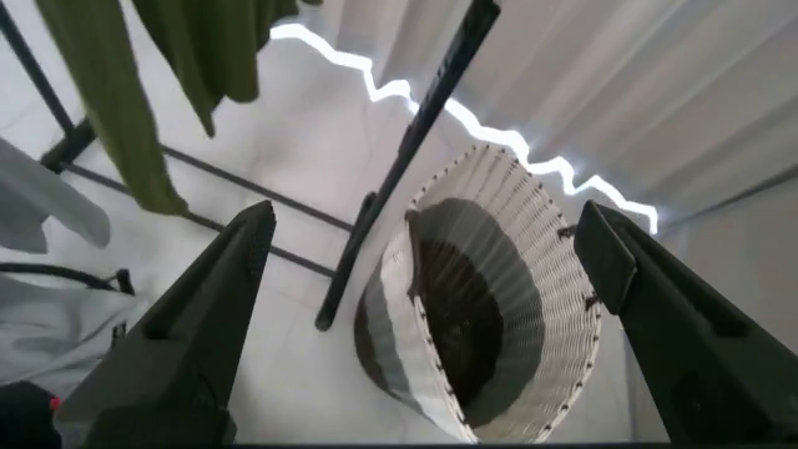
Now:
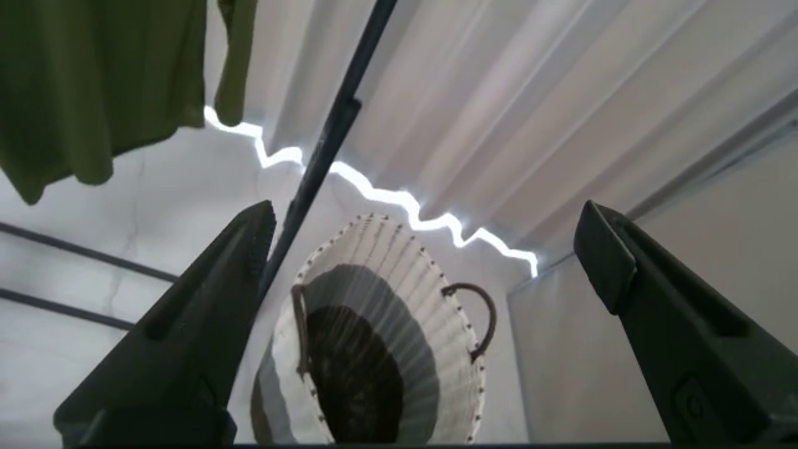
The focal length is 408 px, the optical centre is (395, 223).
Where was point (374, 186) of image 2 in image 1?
[482, 124]
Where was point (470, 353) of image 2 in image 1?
[585, 300]
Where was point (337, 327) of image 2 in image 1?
[439, 261]
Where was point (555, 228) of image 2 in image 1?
[688, 181]
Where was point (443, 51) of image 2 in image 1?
out of view
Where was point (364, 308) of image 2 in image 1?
[469, 245]
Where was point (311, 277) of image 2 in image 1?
[423, 205]
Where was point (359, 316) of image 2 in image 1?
[463, 253]
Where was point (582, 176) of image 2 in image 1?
[736, 119]
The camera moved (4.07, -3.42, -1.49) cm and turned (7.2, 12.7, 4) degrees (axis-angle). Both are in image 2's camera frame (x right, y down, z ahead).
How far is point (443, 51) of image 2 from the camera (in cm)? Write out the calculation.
Match in image 1: out of view, so can't triangulate
Estimated depth ≈ 111.8 cm
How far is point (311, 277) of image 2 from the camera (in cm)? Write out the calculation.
Match in image 1: (423, 205)
Lens distortion: small
Corrected for the turn = (423, 205) rotated by (-7.2, -12.7, -4) degrees = (332, 258)
Shift in x = 332 - 311 = 21 px
Pixels from centre = 332 - 395 = -63 px
Depth = (focal length * move right - pixels from centre * move ahead) / shift = (408 * 4.07 - (-63) * (-1.49)) / 21 = (1660.56 - 93.87) / 21 = 1566.69 / 21 = 74.6 cm
